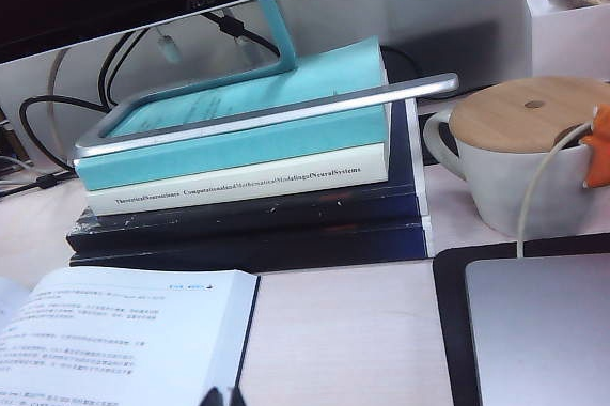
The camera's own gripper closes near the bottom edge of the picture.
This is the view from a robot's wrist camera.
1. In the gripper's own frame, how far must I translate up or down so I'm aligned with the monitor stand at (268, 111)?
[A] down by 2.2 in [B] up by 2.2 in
[A]
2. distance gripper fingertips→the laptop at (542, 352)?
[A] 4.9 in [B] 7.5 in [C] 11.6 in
[B]
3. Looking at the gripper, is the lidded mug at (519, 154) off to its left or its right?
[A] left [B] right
[B]
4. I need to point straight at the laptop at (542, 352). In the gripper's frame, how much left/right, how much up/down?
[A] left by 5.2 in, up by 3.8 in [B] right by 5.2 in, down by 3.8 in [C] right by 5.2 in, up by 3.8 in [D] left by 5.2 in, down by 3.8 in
[B]
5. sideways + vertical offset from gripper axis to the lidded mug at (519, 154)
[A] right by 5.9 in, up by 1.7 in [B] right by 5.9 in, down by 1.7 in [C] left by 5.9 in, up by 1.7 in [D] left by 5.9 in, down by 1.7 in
[B]
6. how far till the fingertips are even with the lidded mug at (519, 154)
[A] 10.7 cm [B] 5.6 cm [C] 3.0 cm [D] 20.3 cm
[D]
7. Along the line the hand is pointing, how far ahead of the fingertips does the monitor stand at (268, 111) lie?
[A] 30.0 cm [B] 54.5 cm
[A]
